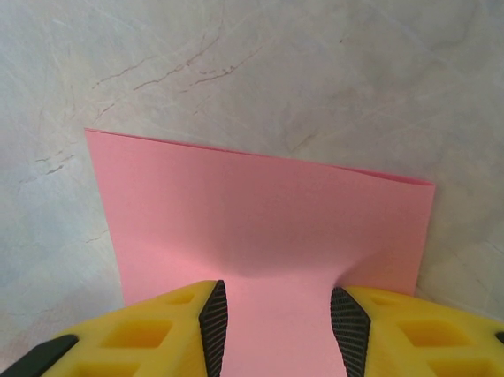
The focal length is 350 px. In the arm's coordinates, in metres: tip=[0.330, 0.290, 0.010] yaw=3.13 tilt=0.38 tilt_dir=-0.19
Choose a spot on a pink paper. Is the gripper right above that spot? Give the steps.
Pink paper: pixel (286, 229)
Where the gripper would land: (288, 288)
Gap right in the picture ≈ 0.000 m
Gap up in the picture ≈ 0.019 m
Picture right, in the arm's axes = (cos(yaw), sin(yaw)) = (cos(3.13), sin(3.13)) = (-1.000, 0.012)
Picture up, in the arm's axes = (-sin(yaw), cos(yaw)) = (-0.012, -1.000)
Move = gap right * picture right + gap up * picture up = 0.000 * (-1.000, 0.012) + 0.019 * (-0.012, -1.000) = (0.000, -0.019) m
Goal = tip + move = (0.330, 0.290) + (0.000, -0.019) = (0.330, 0.271) m
Length of the move = sqrt(0.000^2 + (-0.019)^2) = 0.019 m
Lined up (within 0.02 m)? 0.019 < 0.02, so yes
